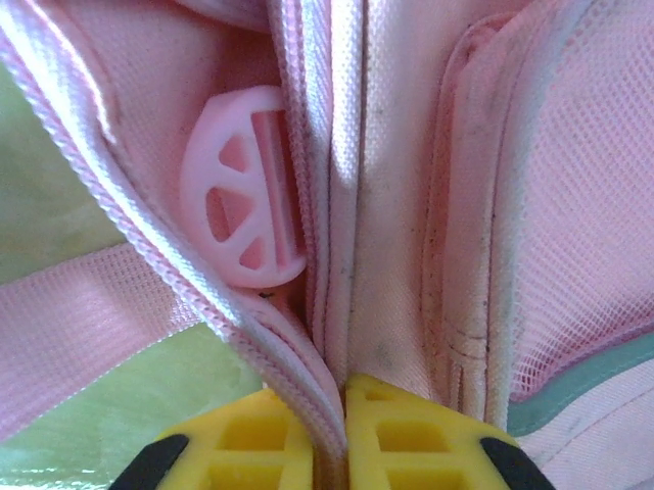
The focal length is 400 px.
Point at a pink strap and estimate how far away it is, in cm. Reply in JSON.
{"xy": [76, 319], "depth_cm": 8.7}
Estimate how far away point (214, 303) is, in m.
0.06
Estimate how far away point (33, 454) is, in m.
0.09
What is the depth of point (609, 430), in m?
0.12
